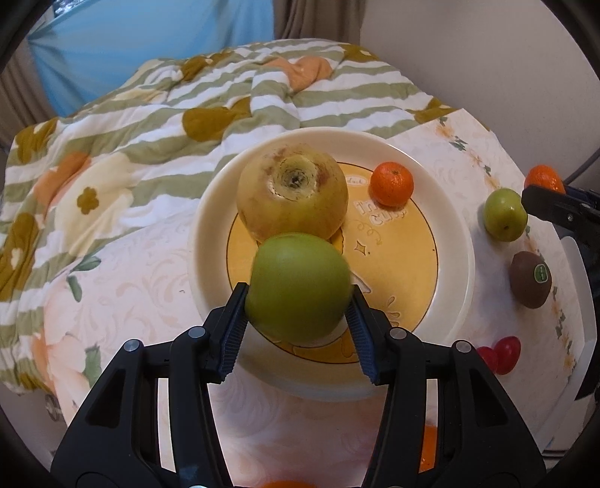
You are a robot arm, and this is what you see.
Operator: Who's closer to the camera, point column 428, row 77 or point column 102, row 279?
Robot: point column 102, row 279
Operator: I'm trying to figure out if point column 374, row 50 or point column 260, row 89 is closer to the camera. Which?
Robot: point column 260, row 89
Operator: Along the viewing direction, how far away is point column 380, row 88?
Robot: 60.1 cm
Operator: Point column 428, row 77 to point column 380, row 88, how far?
Robot: 35.9 cm
Operator: How far from the camera would you say point column 364, row 63 is?
Robot: 69.0 cm
Operator: Let me know the depth of point column 327, row 372.
Robot: 12.0 cm
Operator: I'm wondering how far point column 260, row 89 is from point column 374, row 50.
Robot: 84.5 cm
